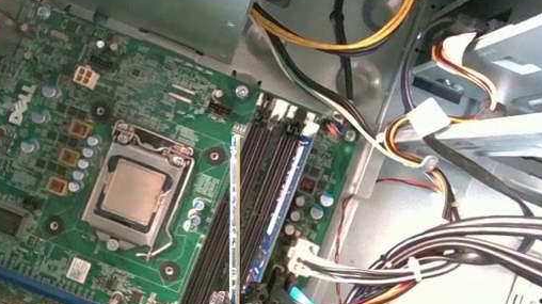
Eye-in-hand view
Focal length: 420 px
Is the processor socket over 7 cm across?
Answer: no
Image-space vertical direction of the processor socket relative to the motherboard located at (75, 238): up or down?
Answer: up
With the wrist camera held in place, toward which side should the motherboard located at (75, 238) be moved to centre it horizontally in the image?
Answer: right
